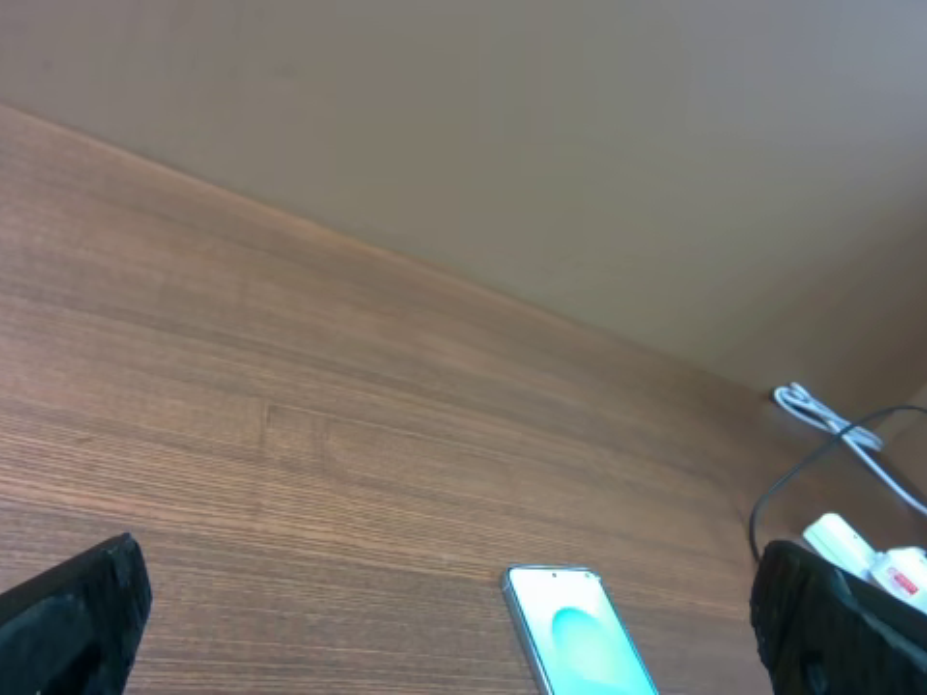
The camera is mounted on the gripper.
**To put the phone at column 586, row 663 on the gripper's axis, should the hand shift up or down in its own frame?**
Down.

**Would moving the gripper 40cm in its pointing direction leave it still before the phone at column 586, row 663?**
No.

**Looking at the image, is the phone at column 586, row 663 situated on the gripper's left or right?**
right

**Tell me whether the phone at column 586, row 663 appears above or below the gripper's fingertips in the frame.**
Below.

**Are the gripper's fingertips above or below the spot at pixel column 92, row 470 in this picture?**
Below.

